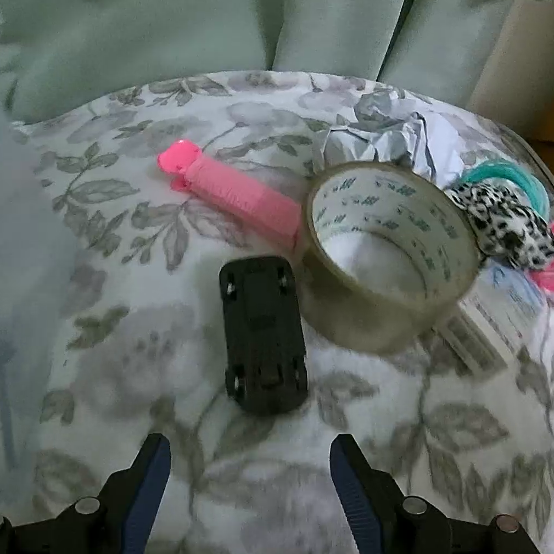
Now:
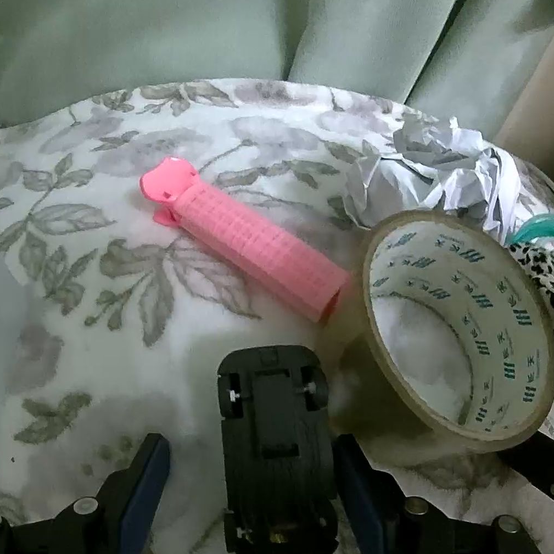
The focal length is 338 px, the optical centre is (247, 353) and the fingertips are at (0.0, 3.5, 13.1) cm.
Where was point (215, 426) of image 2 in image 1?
[219, 316]
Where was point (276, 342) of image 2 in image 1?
[259, 255]
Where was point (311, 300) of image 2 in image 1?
[285, 233]
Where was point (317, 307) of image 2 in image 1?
[290, 238]
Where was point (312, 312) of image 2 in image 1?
[288, 242]
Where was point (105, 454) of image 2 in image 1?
[140, 346]
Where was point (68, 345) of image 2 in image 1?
[110, 276]
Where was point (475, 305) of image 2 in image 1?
[418, 230]
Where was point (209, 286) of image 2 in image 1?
[214, 229]
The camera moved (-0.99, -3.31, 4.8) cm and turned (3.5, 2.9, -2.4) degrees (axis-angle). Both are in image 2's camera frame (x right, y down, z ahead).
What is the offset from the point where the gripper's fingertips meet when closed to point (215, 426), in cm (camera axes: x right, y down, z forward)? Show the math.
Same point in image 1: (219, 316)
Lens distortion: small
With the camera's turn undone = (219, 316) rotated by (-3.5, -2.9, 2.4) degrees = (203, 335)
Parallax in y = 335 - 426 = -91 px
Pixels from centre = 335 - 353 = -18 px
Depth = (focal length * move down - pixels from centre * move ahead) / parallax = (338 * (-3.31) - (-18) * 4.8) / (-91) = (-1118.78 - (-86.4)) / (-91) = -1032.38 / (-91) = 11.3 cm
Right of the camera = (x - centre x) * depth / focal length = (215 - 247) * 11.3 / 338 = -1.1 cm
Down from the camera = (y - centre y) * depth / focal length = (426 - 353) * 11.3 / 338 = 2.4 cm
Offset = (right, down, depth) - fingertips = (-1.1, 2.4, 11.3) - (0.0, 3.5, 13.1) = (-1.1, -1.1, -1.8) cm
Between the fingers? maybe
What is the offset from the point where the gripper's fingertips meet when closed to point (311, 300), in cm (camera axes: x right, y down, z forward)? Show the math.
Same point in image 1: (285, 233)
Lens distortion: too large to triangulate
Depth ≈ 12.4 cm
Right of the camera = (x - centre x) * depth / focal length = (311 - 247) * 12.4 / 338 = 2.3 cm
Down from the camera = (y - centre y) * depth / focal length = (300 - 353) * 12.4 / 338 = -1.9 cm
Offset = (right, down, depth) - fingertips = (2.3, -1.9, 12.4) - (0.0, 3.5, 13.1) = (2.3, -5.4, -0.7) cm
Between the fingers? no
